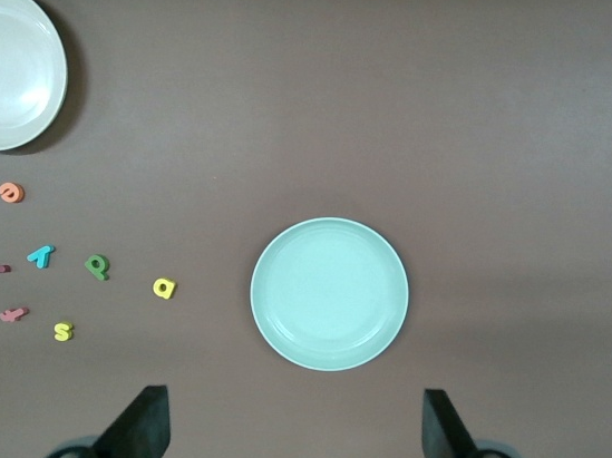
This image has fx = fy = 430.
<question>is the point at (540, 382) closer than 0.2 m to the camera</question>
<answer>no</answer>
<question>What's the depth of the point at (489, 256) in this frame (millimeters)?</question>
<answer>544</answer>
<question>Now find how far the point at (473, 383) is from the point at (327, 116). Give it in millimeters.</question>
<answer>402</answer>
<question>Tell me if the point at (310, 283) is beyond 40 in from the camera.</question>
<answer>no</answer>
